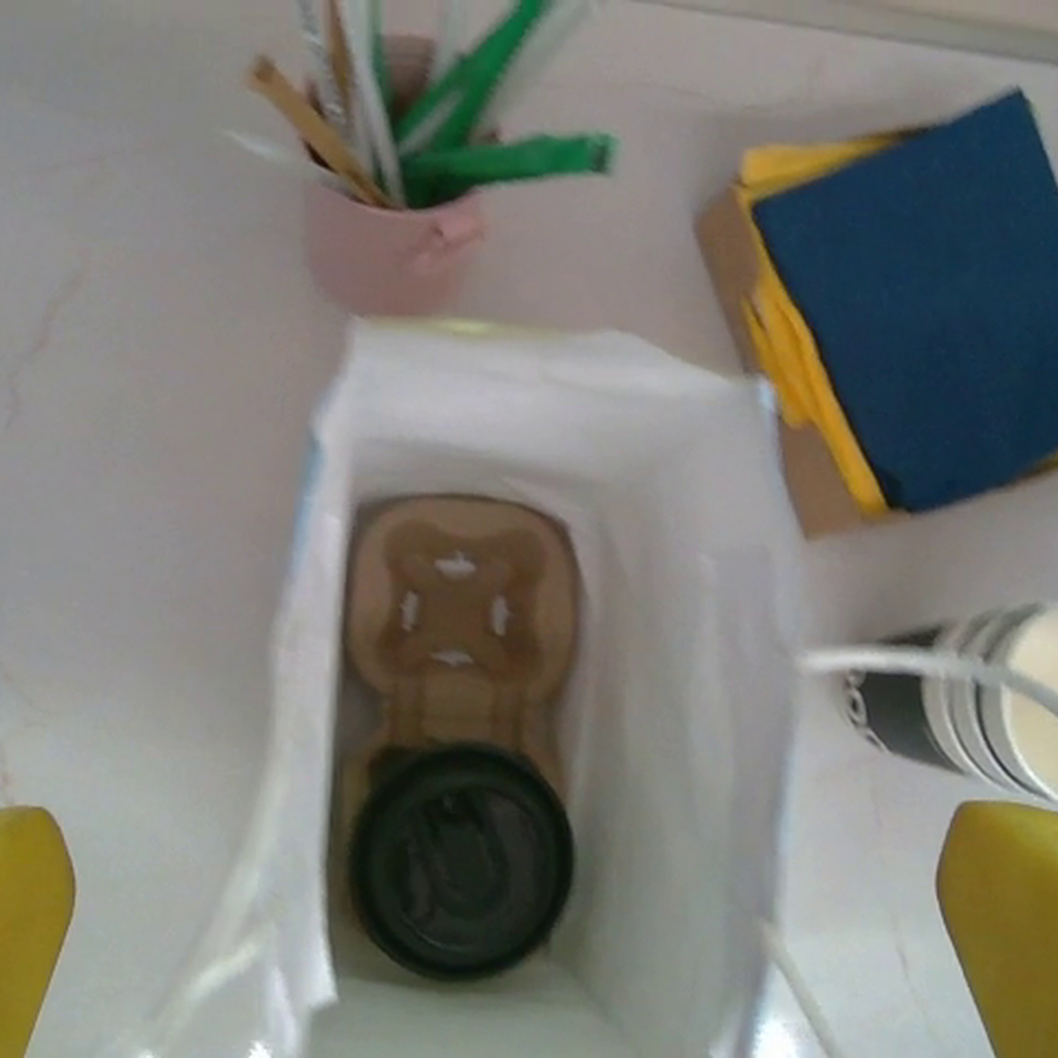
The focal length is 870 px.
Suppose the white paper bag at column 697, row 662 gets bumped leftward in the photo. Does that move it toward the centre? Answer in JSON. Answer: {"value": "yes"}
Which border of the frame, right or left, lies furthest from the white paper bag at column 697, row 662? Answer in JSON. Answer: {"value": "left"}
